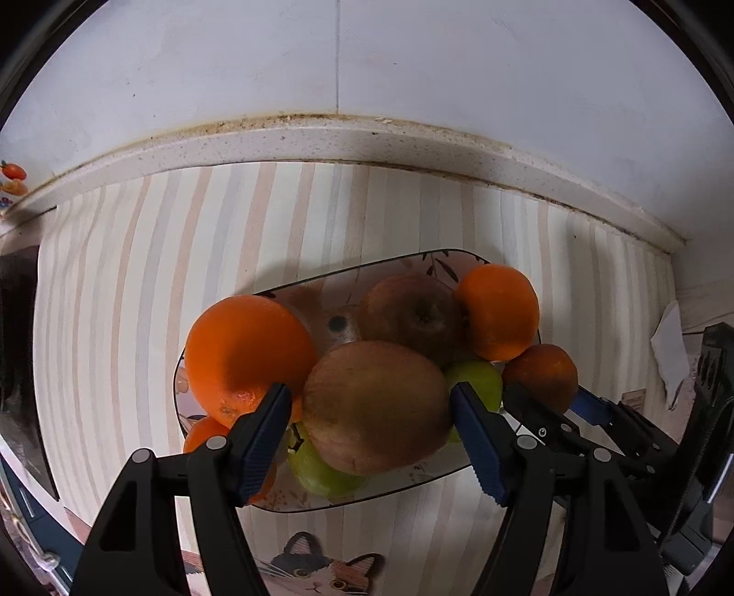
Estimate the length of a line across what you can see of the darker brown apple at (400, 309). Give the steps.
Physical size: about 5.9 cm
Endpoints: (364, 296), (464, 332)
Apparent size = sqrt((464 - 364)^2 + (332 - 296)^2) = 106 px
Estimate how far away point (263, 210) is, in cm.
20.4
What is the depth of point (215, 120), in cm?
16.1
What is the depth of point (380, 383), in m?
0.099
